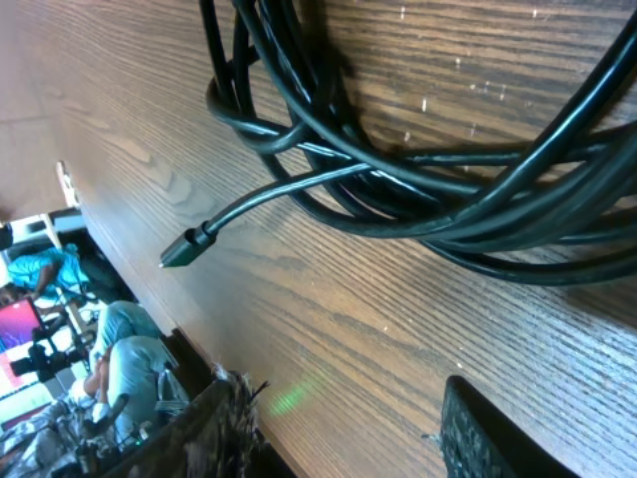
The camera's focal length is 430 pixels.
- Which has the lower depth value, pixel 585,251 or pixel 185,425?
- pixel 185,425
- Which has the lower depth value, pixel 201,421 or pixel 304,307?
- pixel 201,421
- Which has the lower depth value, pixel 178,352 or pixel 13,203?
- pixel 178,352
